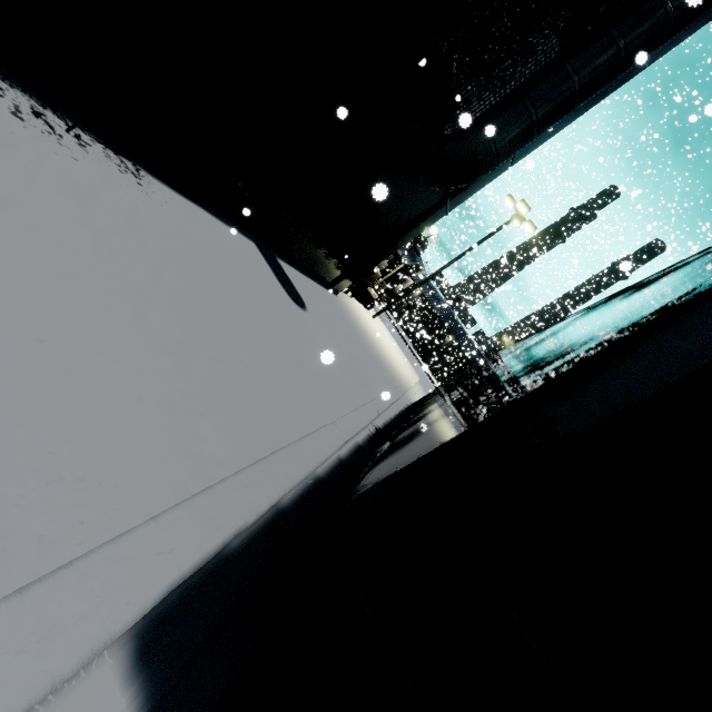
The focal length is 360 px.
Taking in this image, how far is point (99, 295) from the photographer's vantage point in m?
2.62

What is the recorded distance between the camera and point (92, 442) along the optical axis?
6.33 ft

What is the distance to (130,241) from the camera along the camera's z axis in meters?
3.41

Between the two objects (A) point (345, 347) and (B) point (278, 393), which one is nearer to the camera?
(B) point (278, 393)

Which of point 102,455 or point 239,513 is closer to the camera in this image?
point 102,455

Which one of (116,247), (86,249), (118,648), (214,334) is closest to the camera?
(118,648)

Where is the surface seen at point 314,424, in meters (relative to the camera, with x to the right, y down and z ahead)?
(-0.54, 0.88, 4.60)

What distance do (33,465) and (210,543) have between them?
1006mm

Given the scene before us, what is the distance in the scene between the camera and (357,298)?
66.7ft

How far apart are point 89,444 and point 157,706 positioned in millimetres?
1301

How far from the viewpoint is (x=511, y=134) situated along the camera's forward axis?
646 centimetres

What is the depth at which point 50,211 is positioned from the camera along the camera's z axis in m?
2.70

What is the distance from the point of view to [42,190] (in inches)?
109

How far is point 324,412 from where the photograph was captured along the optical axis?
5.16 metres

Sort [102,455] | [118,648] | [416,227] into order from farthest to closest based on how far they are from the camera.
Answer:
[416,227] > [102,455] > [118,648]

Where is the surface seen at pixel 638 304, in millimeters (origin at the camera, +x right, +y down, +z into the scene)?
(1597, -293, 2016)

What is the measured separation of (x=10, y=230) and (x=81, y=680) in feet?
8.29

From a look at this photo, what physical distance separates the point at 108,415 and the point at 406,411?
470 inches

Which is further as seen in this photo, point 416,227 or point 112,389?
point 416,227

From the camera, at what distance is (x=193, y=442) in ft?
8.40

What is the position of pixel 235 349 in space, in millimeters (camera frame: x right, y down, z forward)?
(-1333, -68, 3932)

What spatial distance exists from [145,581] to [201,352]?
202cm

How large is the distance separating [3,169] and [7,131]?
59 cm
